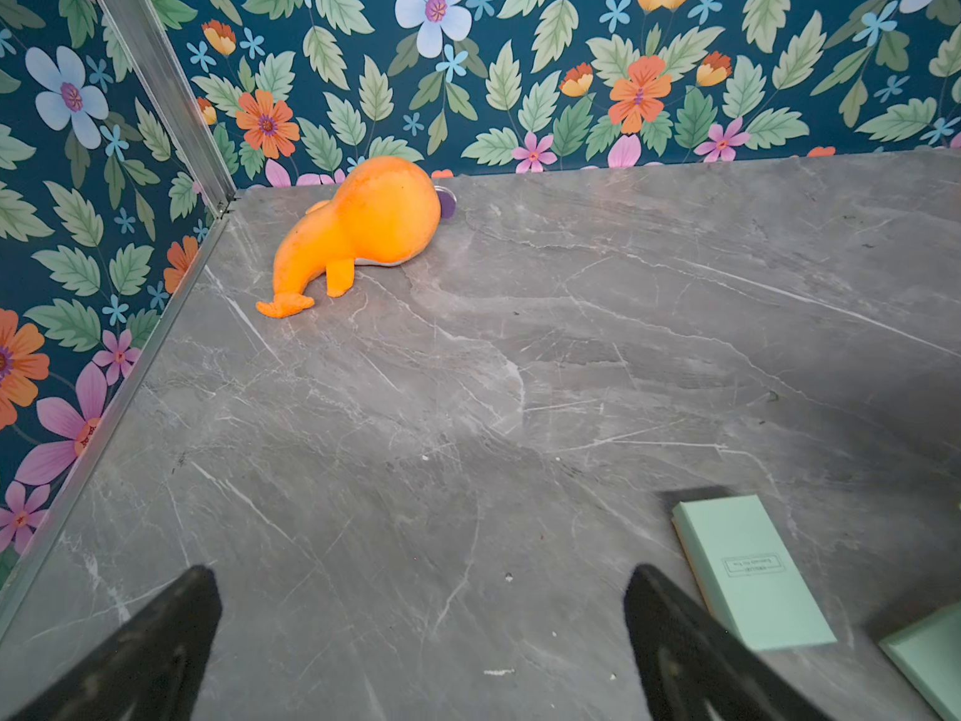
1. Would the mint-green box at [759, 599] be on the right or left hand side of a person looking over the camera's shoulder?
(1) right
(2) left
1
2. If the gripper sweeps from the far left of the camera view to the far right, does it pass the orange plush toy before or after passing its current position?
(1) before
(2) after
1
